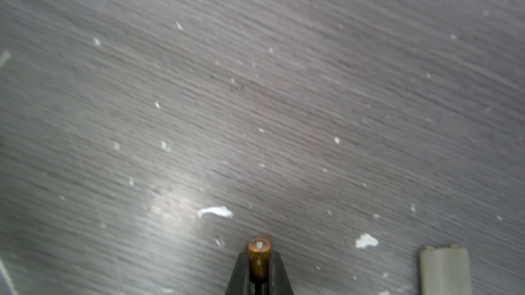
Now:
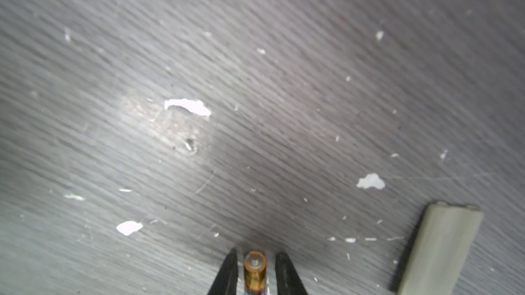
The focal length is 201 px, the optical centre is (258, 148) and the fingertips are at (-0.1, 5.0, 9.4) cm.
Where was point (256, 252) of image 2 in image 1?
out of view
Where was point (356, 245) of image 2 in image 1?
out of view
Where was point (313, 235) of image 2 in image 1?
out of view
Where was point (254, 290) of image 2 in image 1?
out of view
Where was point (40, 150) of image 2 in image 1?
[102, 269]
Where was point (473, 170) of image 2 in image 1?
[441, 215]
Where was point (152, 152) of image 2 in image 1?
[190, 253]
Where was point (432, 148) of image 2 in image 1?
[402, 205]
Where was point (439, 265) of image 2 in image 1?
out of view
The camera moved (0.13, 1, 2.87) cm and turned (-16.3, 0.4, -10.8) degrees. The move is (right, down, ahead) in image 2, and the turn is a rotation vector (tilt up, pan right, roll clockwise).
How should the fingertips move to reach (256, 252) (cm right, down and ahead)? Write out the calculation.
Same point in image 1: out of view, so can't triangulate
Estimated depth ~ 9.3 cm
Right of the camera ~ -0.1 cm
Down from the camera ~ 4.5 cm
From the fingertips = (right, down, depth) - fingertips = (-0.1, 4.5, 9.3) - (-0.1, 5.0, 9.4) = (0.0, -0.5, -0.1) cm
Would closing now pinch that exact spot? yes
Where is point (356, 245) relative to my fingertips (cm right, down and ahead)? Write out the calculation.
Same point in image 1: out of view, so can't triangulate
Estimated depth ~ 9.2 cm
Right of the camera ~ 4.5 cm
Down from the camera ~ 4.2 cm
From the fingertips = (right, down, depth) - fingertips = (4.5, 4.2, 9.2) - (-0.1, 5.0, 9.4) = (4.6, -0.8, -0.2) cm
Would closing now pinch that exact spot? maybe
